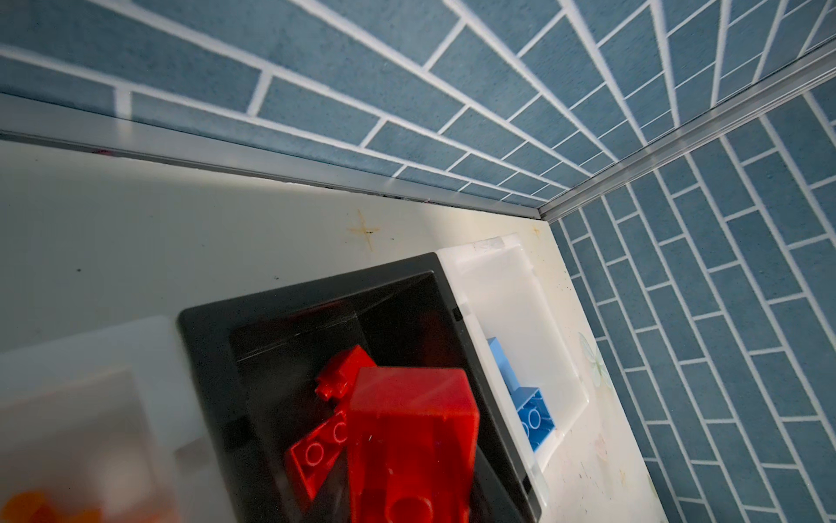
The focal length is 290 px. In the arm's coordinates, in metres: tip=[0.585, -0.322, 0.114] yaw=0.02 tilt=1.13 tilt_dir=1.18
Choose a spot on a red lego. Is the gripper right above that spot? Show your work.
Red lego: at (311, 454)
Going straight down, the gripper lands at: (312, 449)
Error right in the picture ≈ 0.001 m
Error up in the picture ≈ -0.002 m
Picture right, in the arm's axes = (cos(yaw), sin(yaw)) = (cos(0.02), sin(0.02)) = (1.000, 0.020)
Picture up, in the arm's axes = (-sin(yaw), cos(yaw)) = (-0.020, 1.000)
Move = error right × picture right + error up × picture up = 0.001 × (1.000, 0.020) + (-0.002) × (-0.020, 1.000) = (0.001, -0.002) m
Goal = tip + move = (0.585, -0.322) + (0.001, -0.002) = (0.586, -0.324) m
Length of the move = √(0.001² + (-0.002)²) = 0.002 m
Lined up (within 0.02 m)? 0.002 < 0.02, so yes
